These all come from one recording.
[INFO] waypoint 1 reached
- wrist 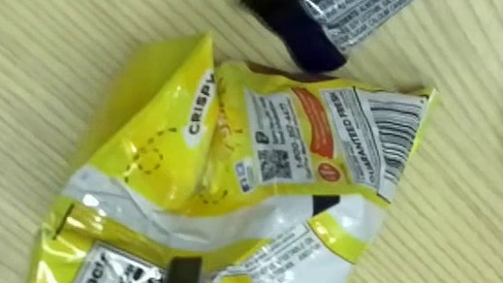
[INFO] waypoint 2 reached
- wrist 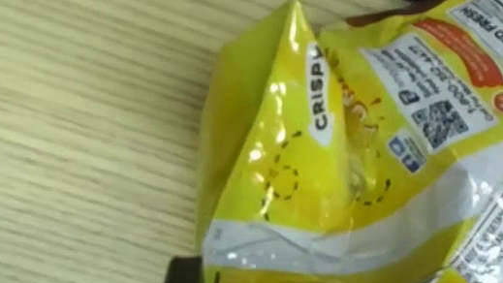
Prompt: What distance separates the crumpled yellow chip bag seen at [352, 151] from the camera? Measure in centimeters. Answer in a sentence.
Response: The depth is 17.7 centimetres.

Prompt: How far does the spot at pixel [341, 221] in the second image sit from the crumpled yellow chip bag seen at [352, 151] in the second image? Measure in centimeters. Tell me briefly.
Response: Close to 1.8 centimetres.

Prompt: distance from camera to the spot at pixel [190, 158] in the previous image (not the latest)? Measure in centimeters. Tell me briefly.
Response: 23.6 centimetres or so.

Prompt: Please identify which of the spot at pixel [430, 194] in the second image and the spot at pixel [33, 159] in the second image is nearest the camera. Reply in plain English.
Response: The spot at pixel [430, 194] in the second image, by the look of it.

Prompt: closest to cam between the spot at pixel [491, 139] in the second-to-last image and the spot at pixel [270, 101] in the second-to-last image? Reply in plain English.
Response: The spot at pixel [270, 101] in the second-to-last image, it seems.

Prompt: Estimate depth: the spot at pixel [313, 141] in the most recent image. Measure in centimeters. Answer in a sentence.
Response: The spot at pixel [313, 141] in the most recent image sits about 16.8 centimetres away.

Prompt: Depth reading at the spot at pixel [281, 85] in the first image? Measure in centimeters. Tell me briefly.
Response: Roughly 25.2 centimetres.

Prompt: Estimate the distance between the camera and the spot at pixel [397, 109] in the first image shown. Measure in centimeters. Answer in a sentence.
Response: The spot at pixel [397, 109] in the first image shown sits about 26.1 centimetres away.

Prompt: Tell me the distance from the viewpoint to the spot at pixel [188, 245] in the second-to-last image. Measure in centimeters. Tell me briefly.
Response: Roughly 23.7 centimetres.

